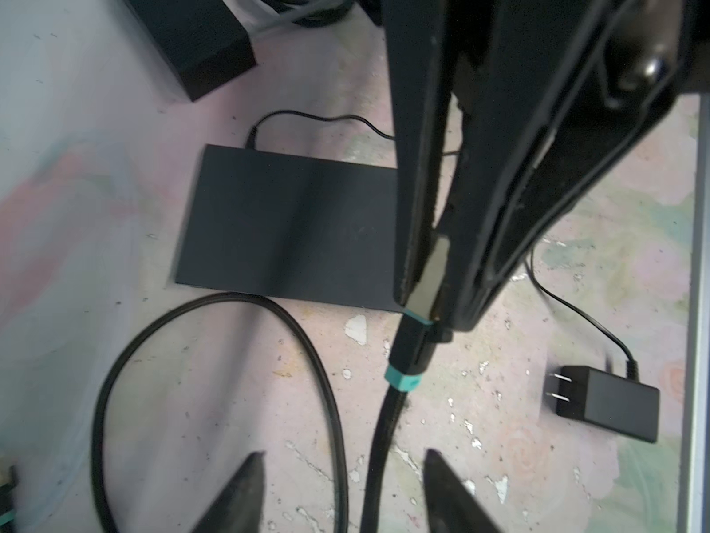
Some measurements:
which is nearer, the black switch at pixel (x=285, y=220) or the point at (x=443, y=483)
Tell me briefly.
I'd say the point at (x=443, y=483).

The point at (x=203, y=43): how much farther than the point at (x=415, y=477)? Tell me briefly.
Around 50 mm, I think.

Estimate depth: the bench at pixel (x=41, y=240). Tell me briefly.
223 mm, roughly.

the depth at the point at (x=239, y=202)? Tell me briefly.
Looks like 217 mm.

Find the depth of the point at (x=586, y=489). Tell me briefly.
Estimated at 206 mm.

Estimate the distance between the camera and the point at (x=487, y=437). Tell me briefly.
The depth is 210 mm.

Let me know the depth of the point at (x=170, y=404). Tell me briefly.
I'd say 198 mm.

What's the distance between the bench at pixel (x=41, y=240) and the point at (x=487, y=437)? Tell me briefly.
Roughly 365 mm in a straight line.

